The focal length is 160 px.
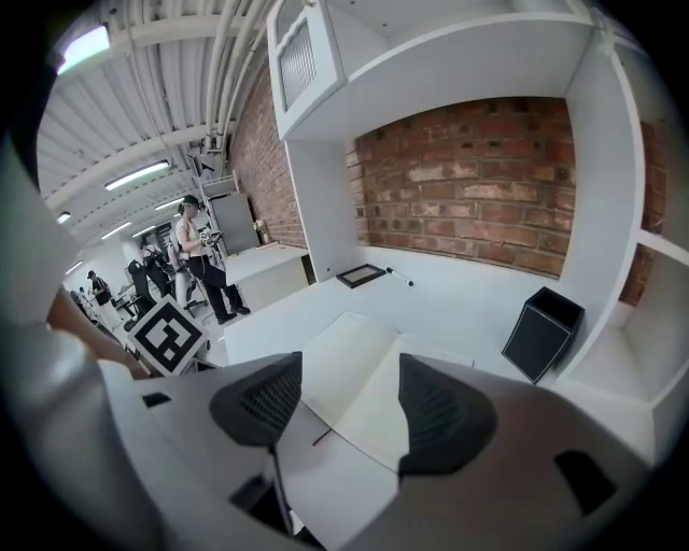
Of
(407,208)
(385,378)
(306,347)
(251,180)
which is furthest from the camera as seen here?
(251,180)

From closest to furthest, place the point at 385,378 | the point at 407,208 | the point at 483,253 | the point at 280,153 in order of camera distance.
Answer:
the point at 385,378 → the point at 483,253 → the point at 407,208 → the point at 280,153

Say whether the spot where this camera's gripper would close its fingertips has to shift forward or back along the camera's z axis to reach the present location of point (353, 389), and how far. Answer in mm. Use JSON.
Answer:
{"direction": "forward", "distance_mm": 121}

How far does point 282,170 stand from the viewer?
1.093 m

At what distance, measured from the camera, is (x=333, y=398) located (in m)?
0.216

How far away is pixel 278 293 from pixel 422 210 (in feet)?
3.338

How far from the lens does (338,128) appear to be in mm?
402

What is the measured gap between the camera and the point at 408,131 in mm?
412

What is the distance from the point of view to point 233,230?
197.1cm

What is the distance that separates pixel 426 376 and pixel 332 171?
0.651 meters

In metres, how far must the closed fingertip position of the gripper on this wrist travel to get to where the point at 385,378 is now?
0.186

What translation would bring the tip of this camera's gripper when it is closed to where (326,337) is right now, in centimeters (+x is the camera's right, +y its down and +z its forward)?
(-3.8, 8.0, 23.4)

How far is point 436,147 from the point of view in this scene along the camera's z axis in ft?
1.253

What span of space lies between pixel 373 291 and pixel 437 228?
306mm

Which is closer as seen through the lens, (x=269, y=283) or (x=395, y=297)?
(x=395, y=297)

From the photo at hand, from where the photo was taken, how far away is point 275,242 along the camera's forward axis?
1732 millimetres

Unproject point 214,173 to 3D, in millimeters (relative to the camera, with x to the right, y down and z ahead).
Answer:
(-2769, -2146, 2499)

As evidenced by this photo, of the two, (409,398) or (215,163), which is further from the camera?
(215,163)

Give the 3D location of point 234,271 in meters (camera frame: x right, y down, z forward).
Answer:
(-0.853, -0.035, 1.082)

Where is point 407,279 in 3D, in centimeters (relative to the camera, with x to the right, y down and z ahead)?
(19.9, 1.0, 52.2)

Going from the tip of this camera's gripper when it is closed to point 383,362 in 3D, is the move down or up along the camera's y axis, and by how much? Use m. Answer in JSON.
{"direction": "down", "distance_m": 0.100}

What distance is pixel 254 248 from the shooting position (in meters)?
1.838

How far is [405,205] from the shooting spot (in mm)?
550

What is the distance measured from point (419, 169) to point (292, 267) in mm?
965

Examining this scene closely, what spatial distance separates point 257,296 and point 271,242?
3.226 feet

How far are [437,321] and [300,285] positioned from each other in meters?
1.033

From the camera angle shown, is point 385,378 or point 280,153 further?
point 280,153
